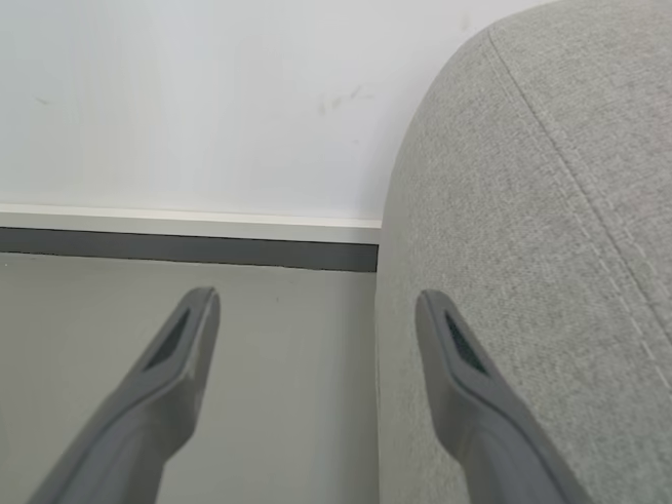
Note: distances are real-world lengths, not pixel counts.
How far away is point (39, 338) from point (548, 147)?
1.651 feet

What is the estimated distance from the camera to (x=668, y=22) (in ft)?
0.665

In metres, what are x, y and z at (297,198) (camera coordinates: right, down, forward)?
(-0.044, -0.058, 0.543)

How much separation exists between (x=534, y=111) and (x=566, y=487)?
154 mm

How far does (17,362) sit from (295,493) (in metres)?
0.297

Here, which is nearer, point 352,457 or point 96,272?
point 352,457

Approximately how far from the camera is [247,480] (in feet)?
1.294

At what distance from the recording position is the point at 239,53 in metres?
0.446

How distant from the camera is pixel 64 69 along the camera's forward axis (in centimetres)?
45.9

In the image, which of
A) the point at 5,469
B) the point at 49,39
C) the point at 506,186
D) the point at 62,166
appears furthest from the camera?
the point at 62,166

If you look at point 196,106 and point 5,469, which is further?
point 196,106

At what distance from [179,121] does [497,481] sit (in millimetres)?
486

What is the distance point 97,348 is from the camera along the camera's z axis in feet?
1.579

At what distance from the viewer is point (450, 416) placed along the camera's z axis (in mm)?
83

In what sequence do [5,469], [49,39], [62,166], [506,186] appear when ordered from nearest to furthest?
[506,186]
[5,469]
[49,39]
[62,166]

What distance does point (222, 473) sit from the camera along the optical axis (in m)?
0.396

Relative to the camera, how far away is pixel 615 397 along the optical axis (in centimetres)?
10.2

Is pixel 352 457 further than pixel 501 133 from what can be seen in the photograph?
Yes

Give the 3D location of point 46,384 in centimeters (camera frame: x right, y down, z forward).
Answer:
(-27.0, 12.3, 44.5)

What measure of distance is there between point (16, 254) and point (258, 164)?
318mm

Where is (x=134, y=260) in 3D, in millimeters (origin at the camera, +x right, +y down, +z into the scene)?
(-240, 10, 582)

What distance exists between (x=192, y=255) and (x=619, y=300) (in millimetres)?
528

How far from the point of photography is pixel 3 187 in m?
0.545
